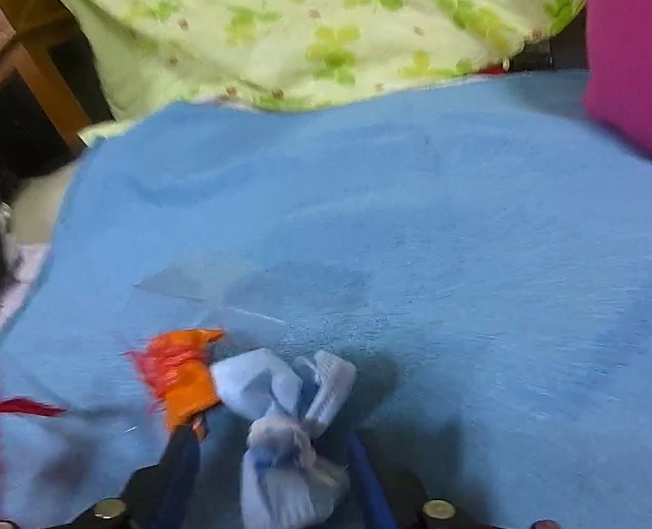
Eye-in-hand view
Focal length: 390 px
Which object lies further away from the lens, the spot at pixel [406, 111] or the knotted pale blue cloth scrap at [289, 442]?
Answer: The spot at pixel [406, 111].
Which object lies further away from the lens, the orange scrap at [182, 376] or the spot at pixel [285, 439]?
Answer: The orange scrap at [182, 376].
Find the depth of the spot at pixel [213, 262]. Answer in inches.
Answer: Approximately 11.3in.
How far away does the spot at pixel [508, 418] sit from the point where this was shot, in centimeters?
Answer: Approximately 12.8cm.
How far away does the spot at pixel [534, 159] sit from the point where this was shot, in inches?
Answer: Approximately 10.4in.
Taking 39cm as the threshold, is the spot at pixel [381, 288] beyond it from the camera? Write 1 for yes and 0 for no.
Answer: 0
